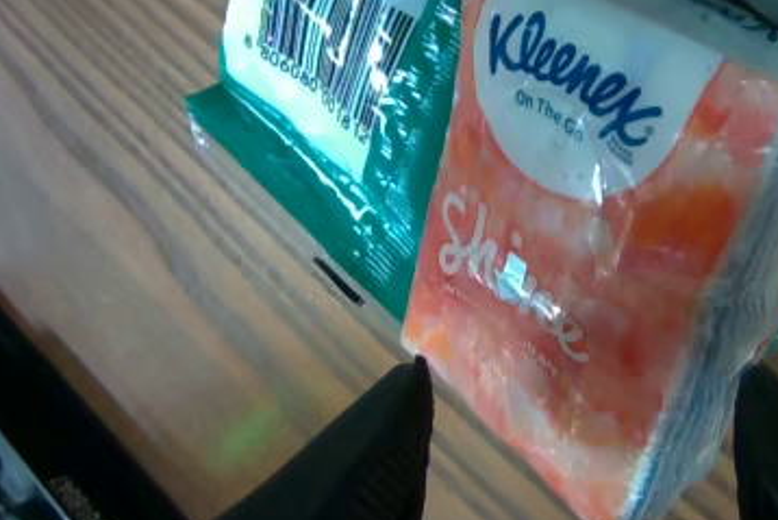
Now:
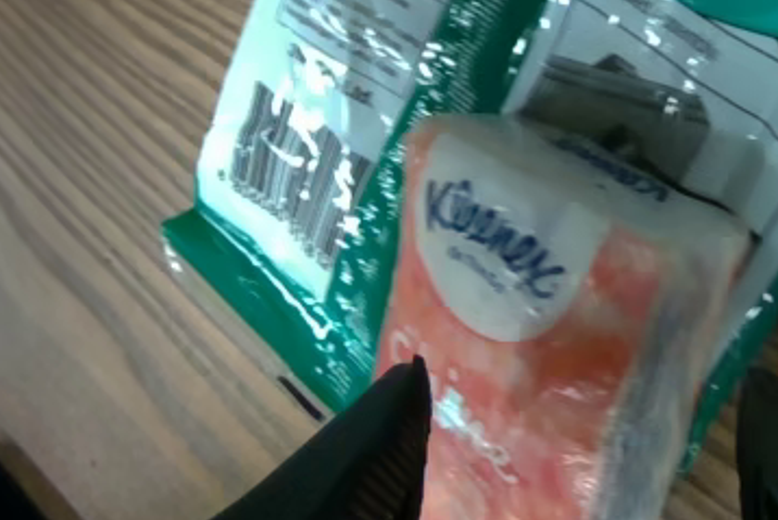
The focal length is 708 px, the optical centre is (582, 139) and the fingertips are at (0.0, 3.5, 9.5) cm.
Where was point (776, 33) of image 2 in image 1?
out of view
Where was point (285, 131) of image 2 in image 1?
out of view
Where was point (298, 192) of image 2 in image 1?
[332, 57]
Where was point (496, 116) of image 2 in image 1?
out of view
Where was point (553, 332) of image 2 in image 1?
[644, 185]
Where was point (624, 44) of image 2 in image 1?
out of view
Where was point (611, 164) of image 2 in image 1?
[708, 0]
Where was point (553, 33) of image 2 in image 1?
out of view
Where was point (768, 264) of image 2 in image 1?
out of view
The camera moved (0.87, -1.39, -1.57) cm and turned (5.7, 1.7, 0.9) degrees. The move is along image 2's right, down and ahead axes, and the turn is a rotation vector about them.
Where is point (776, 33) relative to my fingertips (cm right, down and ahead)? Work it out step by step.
Same point in image 1: out of view, so can't triangulate
Depth by eye ≈ 10.5 cm
Right of the camera = (x - centre x) × depth / focal length = (776 - 582) × 10.5 / 708 = 2.9 cm
Down from the camera = (y - centre y) × depth / focal length = (33 - 139) × 10.5 / 708 = -1.6 cm
From the fingertips = (right, down, depth) - fingertips = (2.9, -1.6, 10.5) - (0.0, 3.5, 9.5) = (2.9, -5.1, 1.0) cm
Is that point where the fingertips would close? no
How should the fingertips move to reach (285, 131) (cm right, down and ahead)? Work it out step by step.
Same point in image 1: out of view, so can't triangulate
Depth by eye ≈ 16.0 cm
Right of the camera = (x - centre x) × depth / focal length = (285 - 582) × 16.0 / 708 = -6.7 cm
Down from the camera = (y - centre y) × depth / focal length = (131 - 139) × 16.0 / 708 = -0.2 cm
From the fingertips = (right, down, depth) - fingertips = (-6.7, -0.2, 16.0) - (0.0, 3.5, 9.5) = (-6.7, -3.7, 6.5) cm
Is that point where the fingertips would close? no
